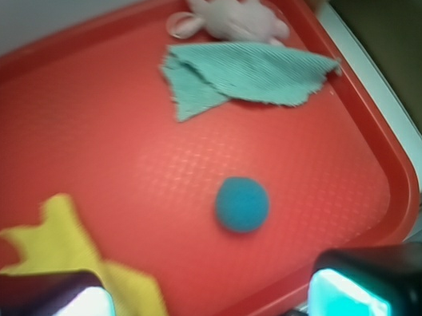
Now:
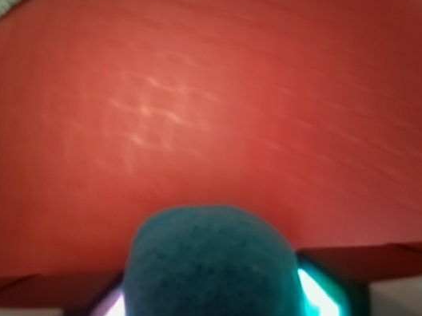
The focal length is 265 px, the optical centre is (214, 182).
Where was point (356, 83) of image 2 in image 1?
[301, 153]
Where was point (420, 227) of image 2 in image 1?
[326, 209]
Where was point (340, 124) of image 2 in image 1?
[293, 166]
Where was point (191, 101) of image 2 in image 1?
[242, 155]
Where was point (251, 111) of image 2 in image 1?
[261, 159]
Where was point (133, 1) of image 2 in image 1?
[226, 121]
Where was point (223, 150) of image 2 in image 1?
[251, 171]
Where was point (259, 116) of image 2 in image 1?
[264, 161]
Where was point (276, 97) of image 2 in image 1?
[270, 156]
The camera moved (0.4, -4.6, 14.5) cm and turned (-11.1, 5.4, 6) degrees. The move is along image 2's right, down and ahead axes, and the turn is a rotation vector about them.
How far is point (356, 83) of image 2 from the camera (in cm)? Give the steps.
Match in image 1: (301, 153)
Lens distortion: too large to triangulate
Estimated depth ≈ 8.1 cm
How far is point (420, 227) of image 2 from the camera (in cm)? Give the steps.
Match in image 1: (326, 209)
Lens distortion: too large to triangulate
Estimated depth ≈ 8.5 cm
